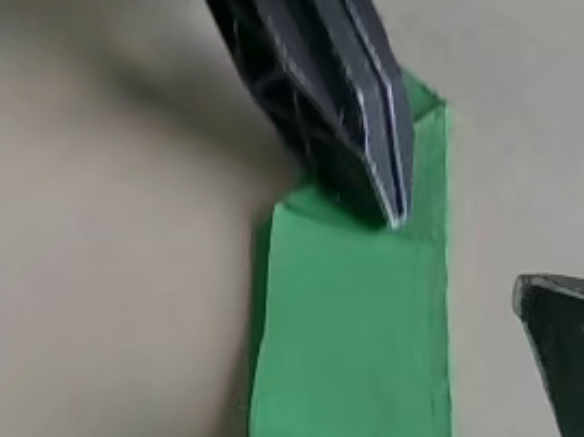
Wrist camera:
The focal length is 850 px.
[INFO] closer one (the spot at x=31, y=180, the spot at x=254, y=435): The spot at x=254, y=435
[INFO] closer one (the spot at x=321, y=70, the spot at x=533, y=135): The spot at x=321, y=70
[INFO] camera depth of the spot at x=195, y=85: 205 millimeters
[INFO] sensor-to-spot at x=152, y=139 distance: 192 millimeters
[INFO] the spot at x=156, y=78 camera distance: 204 millimeters
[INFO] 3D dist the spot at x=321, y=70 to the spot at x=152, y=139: 43 millimeters
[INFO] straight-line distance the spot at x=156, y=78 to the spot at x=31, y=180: 43 millimeters
